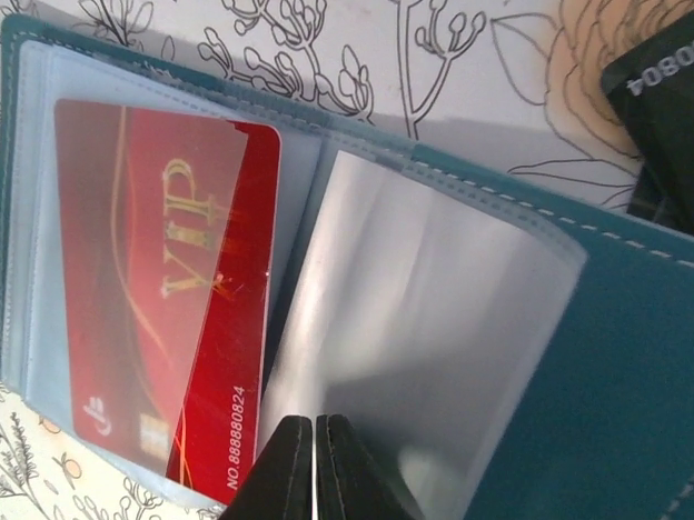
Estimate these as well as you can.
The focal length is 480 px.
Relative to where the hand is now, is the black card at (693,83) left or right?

Should be right.

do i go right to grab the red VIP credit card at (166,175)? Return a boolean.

False

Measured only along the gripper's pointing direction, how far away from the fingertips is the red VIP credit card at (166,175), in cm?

Roughly 1.7 cm.

